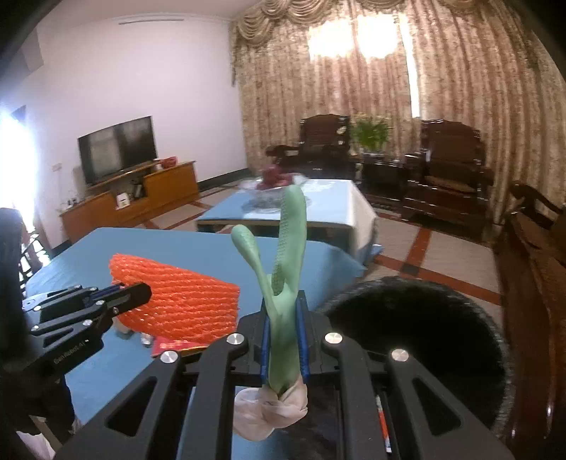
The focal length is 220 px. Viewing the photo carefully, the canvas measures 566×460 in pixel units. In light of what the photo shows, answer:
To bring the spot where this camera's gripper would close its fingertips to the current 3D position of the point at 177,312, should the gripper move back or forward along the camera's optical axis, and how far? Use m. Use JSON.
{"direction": "forward", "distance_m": 0.024}

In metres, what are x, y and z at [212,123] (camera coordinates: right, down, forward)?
(-1.237, -2.062, 3.265)

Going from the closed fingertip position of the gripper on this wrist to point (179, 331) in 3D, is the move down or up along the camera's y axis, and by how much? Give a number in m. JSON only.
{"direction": "down", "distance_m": 0.034}

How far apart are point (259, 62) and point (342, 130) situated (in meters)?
2.42

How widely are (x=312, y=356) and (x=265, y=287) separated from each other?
0.04 m

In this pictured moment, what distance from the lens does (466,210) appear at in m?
1.29

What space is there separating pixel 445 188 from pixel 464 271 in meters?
0.78

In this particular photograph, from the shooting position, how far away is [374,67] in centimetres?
182.4

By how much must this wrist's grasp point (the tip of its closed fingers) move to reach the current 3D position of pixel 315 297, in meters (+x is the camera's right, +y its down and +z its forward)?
(0.056, 0.065, 0.249)

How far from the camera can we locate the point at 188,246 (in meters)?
0.59

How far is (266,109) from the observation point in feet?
10.57

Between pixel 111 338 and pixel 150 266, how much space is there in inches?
11.77

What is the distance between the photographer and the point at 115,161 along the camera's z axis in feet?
6.91

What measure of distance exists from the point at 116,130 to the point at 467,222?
158.33 inches

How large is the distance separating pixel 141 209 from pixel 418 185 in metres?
3.16

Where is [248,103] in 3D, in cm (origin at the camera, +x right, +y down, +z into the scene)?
(-64.7, -254.3, 341.7)

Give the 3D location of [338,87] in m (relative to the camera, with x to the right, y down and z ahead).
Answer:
(0.730, -2.014, 2.266)

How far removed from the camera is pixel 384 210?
2.00m

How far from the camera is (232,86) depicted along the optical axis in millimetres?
3314

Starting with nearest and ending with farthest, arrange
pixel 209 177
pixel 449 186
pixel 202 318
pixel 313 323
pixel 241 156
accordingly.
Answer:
1. pixel 313 323
2. pixel 202 318
3. pixel 449 186
4. pixel 209 177
5. pixel 241 156

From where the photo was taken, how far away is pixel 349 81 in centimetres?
213.2

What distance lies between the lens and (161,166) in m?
2.68

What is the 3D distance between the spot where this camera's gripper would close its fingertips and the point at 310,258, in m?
0.36

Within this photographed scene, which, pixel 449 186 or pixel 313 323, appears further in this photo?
pixel 449 186

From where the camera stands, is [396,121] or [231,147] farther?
[231,147]

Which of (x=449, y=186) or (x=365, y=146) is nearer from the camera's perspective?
(x=449, y=186)

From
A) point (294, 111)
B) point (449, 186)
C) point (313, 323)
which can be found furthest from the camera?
point (294, 111)
